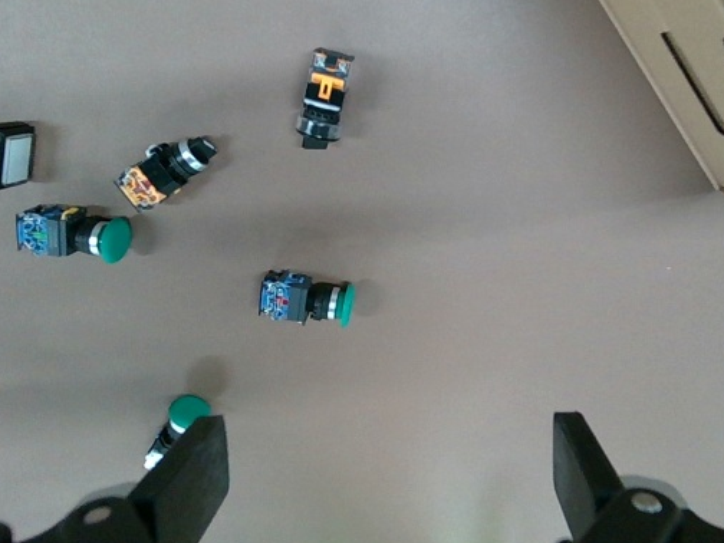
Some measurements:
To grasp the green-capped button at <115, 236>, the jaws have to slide left.
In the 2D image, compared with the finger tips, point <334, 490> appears lower.
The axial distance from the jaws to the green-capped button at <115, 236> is 29.8 centimetres.
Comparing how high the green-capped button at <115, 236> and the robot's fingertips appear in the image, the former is higher.
